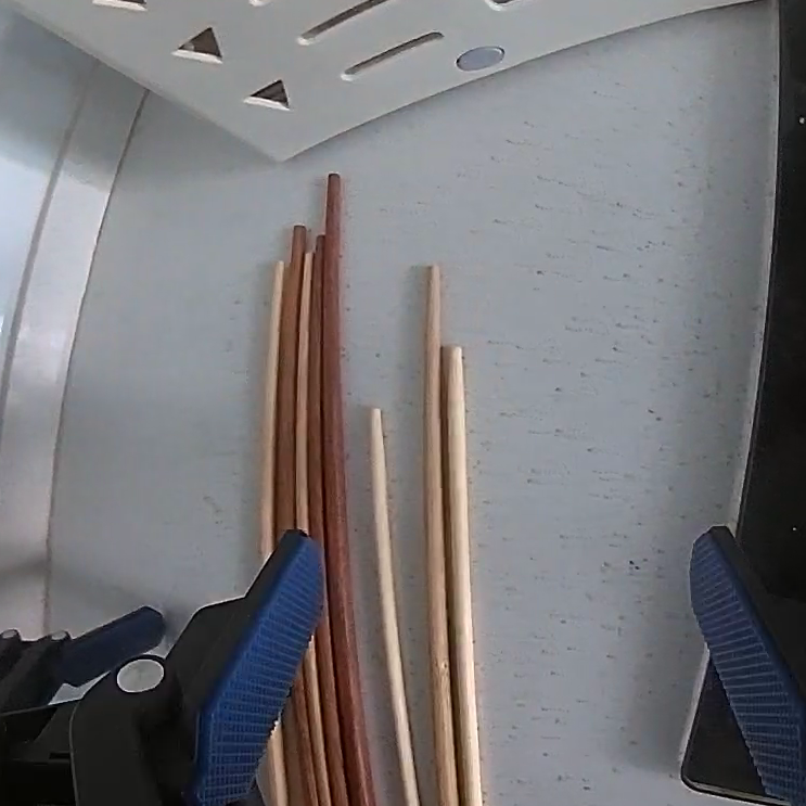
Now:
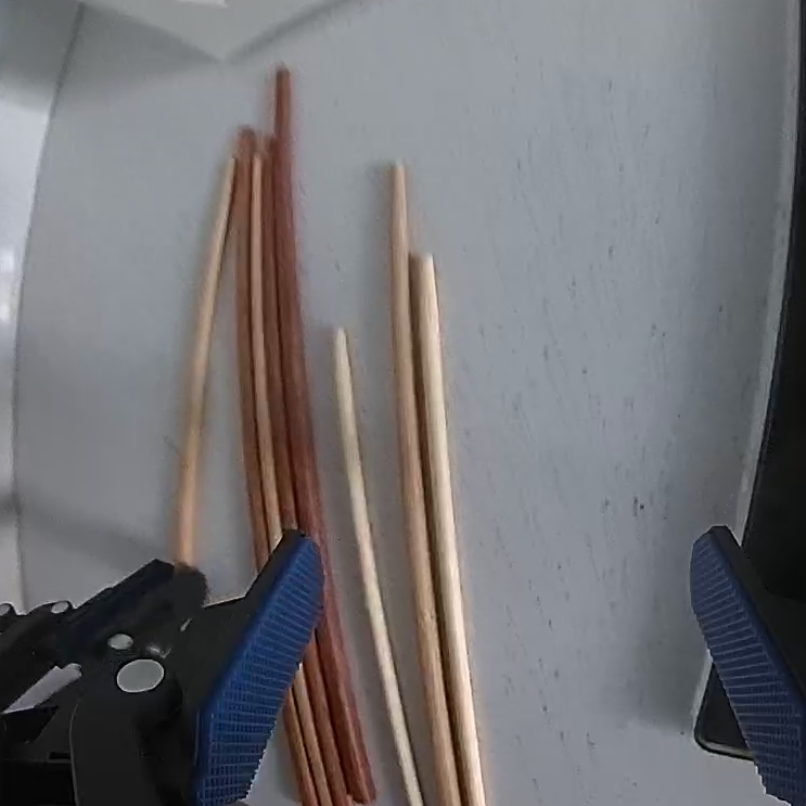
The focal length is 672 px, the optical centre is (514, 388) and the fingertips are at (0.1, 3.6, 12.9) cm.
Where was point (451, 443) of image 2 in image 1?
[471, 510]
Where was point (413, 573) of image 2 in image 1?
[430, 627]
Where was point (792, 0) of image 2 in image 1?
[774, 121]
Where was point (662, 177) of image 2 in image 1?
[660, 282]
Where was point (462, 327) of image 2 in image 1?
[486, 410]
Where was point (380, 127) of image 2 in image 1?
[420, 233]
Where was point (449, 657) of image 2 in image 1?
[459, 705]
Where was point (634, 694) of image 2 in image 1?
[627, 740]
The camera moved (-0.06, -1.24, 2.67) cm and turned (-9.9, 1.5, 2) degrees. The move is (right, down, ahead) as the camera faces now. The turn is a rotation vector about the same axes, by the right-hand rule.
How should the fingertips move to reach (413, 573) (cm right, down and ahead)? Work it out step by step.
Match in image 1: (430, 627)
Lens distortion: too large to triangulate
Estimated depth ≈ 19.3 cm
Right of the camera ≈ -3.0 cm
Down from the camera ≈ 5.5 cm
Offset = (right, down, depth) - fingertips = (-3.0, 5.5, 19.3) - (0.1, 3.6, 12.9) = (-3.1, 1.9, 6.4) cm
Between the fingers? no
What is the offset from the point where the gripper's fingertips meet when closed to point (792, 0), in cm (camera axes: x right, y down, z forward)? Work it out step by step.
Match in image 1: (774, 121)
Lens distortion: too large to triangulate
Estimated depth ≈ 14.5 cm
Right of the camera ≈ 7.3 cm
Down from the camera ≈ -10.3 cm
Offset = (right, down, depth) - fingertips = (7.3, -10.3, 14.5) - (0.1, 3.6, 12.9) = (7.2, -13.9, 1.6) cm
Between the fingers? no
